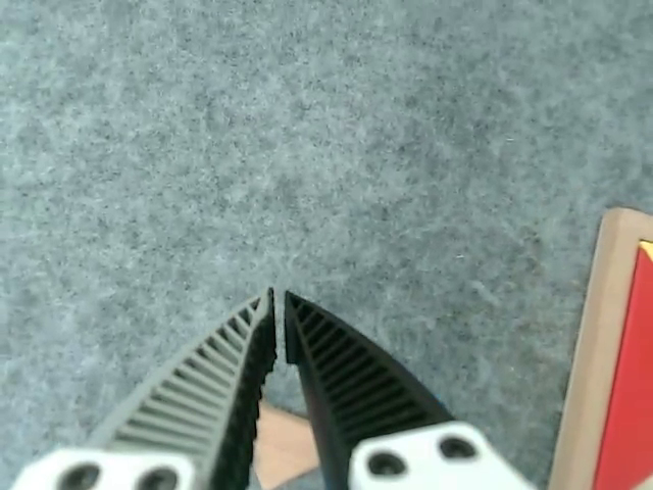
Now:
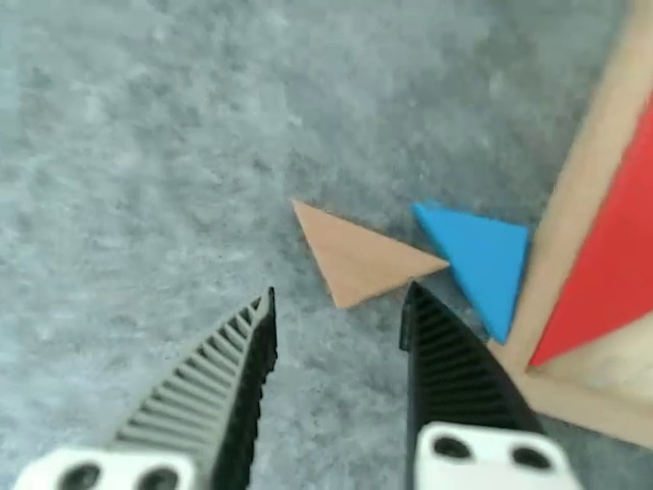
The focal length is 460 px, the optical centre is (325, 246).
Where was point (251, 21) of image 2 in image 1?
[199, 252]
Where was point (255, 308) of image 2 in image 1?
on the gripper
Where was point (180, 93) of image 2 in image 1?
[139, 306]
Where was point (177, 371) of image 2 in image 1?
on the gripper
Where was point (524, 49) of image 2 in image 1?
[407, 268]
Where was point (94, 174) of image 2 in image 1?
[59, 373]
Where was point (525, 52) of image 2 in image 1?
[408, 270]
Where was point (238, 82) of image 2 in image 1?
[186, 296]
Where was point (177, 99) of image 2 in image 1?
[136, 311]
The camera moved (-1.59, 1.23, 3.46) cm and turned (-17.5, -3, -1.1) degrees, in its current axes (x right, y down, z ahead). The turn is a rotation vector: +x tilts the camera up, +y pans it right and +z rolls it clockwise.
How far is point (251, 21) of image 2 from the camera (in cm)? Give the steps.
Match in image 1: (199, 252)
Lens distortion: small
With the camera's turn undone = (199, 252) rotated by (17.5, 3, 1.1) degrees = (221, 106)
Shift in y = 106 − 21 = 85 px
Pixels from centre = 106 − 246 = -140 px
Depth = (focal length × move down − pixels from centre × move ahead) ÷ shift = (460 × 1.23 − (-140) × 3.46) ÷ 85 = (565.8 − (-484.4)) ÷ 85 = 1050.2 ÷ 85 = 12.4 cm
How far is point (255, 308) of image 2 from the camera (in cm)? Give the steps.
Match in image 1: it moves with the camera, so can't triangulate
Estimated depth ≈ 11.9 cm
